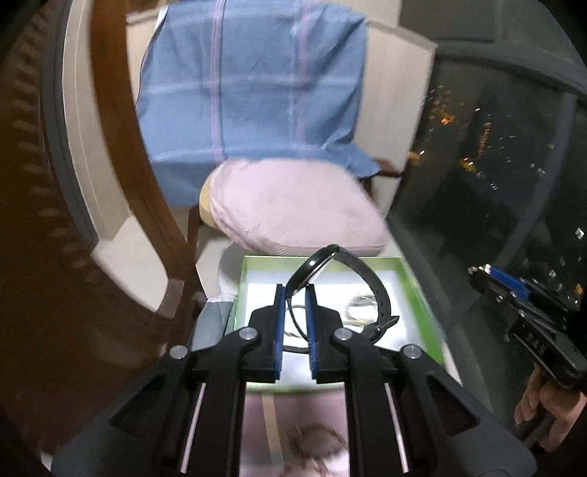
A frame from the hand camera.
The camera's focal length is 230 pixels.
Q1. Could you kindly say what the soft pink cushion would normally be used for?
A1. It is normally used for making a seat more comfortable or for resting against.

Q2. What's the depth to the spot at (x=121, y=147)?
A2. Measured from the camera, the spot at (x=121, y=147) is 15.7cm away.

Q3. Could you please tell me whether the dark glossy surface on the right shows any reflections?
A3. Yes, small warm-coloured lights appear to be reflected in it.

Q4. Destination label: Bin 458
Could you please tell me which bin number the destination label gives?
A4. The destination label gives bin 458.

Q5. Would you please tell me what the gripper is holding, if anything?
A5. A black, loop-shaped band

